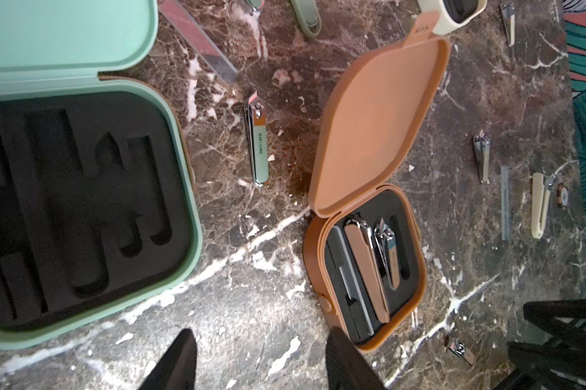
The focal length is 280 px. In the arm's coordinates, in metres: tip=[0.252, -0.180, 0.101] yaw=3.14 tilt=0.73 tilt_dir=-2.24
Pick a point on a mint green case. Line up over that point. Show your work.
Mint green case: pixel (8, 8)
Where the gripper would land: (191, 283)
Error right in the picture ≈ -0.086 m
Error up in the picture ≈ 0.120 m
Picture right, in the arm's axes = (cos(yaw), sin(yaw)) = (cos(3.14), sin(3.14)) = (-1.000, 0.002)
Picture up, in the arm's axes = (-sin(yaw), cos(yaw)) = (-0.002, -1.000)
Move = error right · picture right + error up · picture up = -0.086 · (-1.000, 0.002) + 0.120 · (-0.002, -1.000) = (0.086, -0.120) m
Target = tip + move = (0.252, -0.180) + (0.086, -0.120) = (0.338, -0.300) m
Length of the move = √(0.086² + (-0.120)²) = 0.148 m
Lined up before the move (within 0.02 m)? 0.148 ≥ 0.02, so no
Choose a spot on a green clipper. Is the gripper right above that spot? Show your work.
Green clipper: pixel (257, 143)
Where the gripper would land: (191, 283)
Error right in the picture ≈ 0.042 m
Error up in the picture ≈ 0.085 m
Picture right, in the arm's axes = (cos(yaw), sin(yaw)) = (cos(3.14), sin(3.14)) = (-1.000, 0.002)
Picture up, in the arm's axes = (-sin(yaw), cos(yaw)) = (-0.002, -1.000)
Move = error right · picture right + error up · picture up = 0.042 · (-1.000, 0.002) + 0.085 · (-0.002, -1.000) = (-0.042, -0.085) m
Target = tip + move = (0.252, -0.180) + (-0.042, -0.085) = (0.210, -0.265) m
Length of the move = √((-0.042)² + (-0.085)²) = 0.095 m
Lined up (within 0.02 m)? 0.095 ≥ 0.02, so no
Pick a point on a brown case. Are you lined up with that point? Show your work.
Brown case: pixel (375, 118)
Where the gripper would land: (191, 283)
Error right in the picture ≈ 0.102 m
Error up in the picture ≈ 0.097 m
Picture right, in the arm's axes = (cos(yaw), sin(yaw)) = (cos(3.14), sin(3.14)) = (-1.000, 0.002)
Picture up, in the arm's axes = (-sin(yaw), cos(yaw)) = (-0.002, -1.000)
Move = error right · picture right + error up · picture up = 0.102 · (-1.000, 0.002) + 0.097 · (-0.002, -1.000) = (-0.102, -0.097) m
Target = tip + move = (0.252, -0.180) + (-0.102, -0.097) = (0.150, -0.277) m
Length of the move = √((-0.102)² + (-0.097)²) = 0.141 m
Lined up (within 0.02 m)? 0.141 ≥ 0.02, so no
